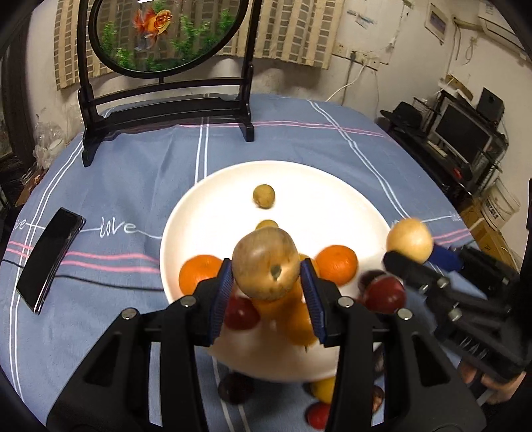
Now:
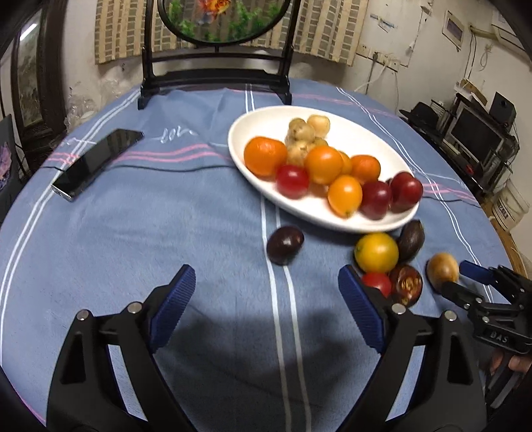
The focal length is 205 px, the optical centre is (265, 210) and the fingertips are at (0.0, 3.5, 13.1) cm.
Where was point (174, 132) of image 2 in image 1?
[110, 226]
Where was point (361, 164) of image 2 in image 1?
[333, 269]
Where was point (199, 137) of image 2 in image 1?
[135, 233]
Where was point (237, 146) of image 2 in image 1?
[171, 263]
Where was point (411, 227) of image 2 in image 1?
[380, 355]
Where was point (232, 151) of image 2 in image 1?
[164, 275]
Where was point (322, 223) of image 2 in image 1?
[271, 379]
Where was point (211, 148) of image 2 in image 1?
[147, 257]
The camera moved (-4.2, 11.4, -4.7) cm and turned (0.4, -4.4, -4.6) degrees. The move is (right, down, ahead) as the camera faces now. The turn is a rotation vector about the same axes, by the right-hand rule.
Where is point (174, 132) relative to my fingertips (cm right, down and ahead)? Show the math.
Same point in image 1: (110, 226)
Lens distortion: too large to triangulate
Estimated depth ≈ 25.7 cm
Right of the camera ≈ -13.1 cm
Down from the camera ≈ -11.3 cm
From the fingertips = (right, down, depth) − fingertips = (-13.1, -11.3, 25.7) − (0.0, 3.5, 13.1) = (-13.1, -14.8, 12.6) cm
If I closed now, would that point be between the fingertips? no
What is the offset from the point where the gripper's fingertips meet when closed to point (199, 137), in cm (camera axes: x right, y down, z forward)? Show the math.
Same point in image 1: (135, 233)
Lens distortion: too large to triangulate
Estimated depth ≈ 24.9 cm
Right of the camera ≈ -8.7 cm
Down from the camera ≈ -9.8 cm
From the fingertips = (right, down, depth) − fingertips = (-8.7, -9.8, 24.9) − (0.0, 3.5, 13.1) = (-8.7, -13.3, 11.8) cm
If I closed now, would that point be between the fingertips? no
